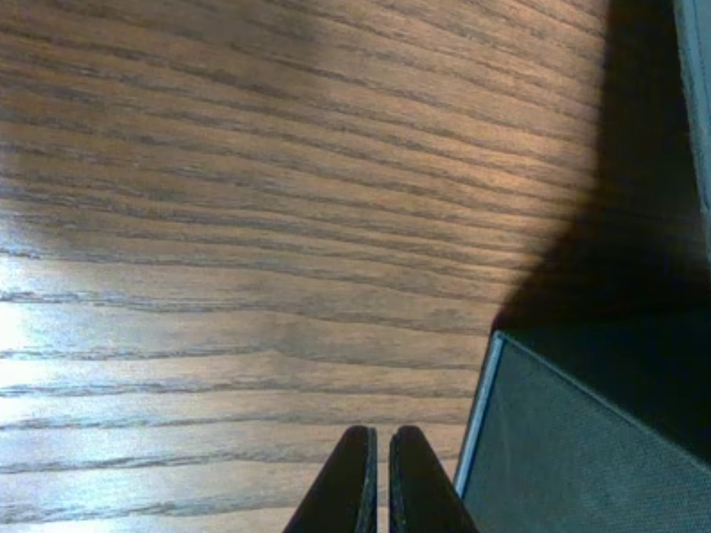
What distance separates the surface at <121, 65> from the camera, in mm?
The estimated depth of the surface at <121, 65> from the camera is 114 mm.
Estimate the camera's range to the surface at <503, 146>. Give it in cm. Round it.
The surface at <503, 146> sits 16 cm from the camera.
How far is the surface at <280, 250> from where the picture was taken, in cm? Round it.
In this image, the depth of the surface at <280, 250> is roughly 14 cm.
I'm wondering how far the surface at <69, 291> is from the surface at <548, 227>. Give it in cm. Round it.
The straight-line distance between the surface at <548, 227> and the surface at <69, 291> is 14 cm.
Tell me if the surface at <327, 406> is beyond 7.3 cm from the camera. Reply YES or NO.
YES.
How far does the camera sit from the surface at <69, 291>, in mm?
The estimated depth of the surface at <69, 291> from the camera is 125 mm.
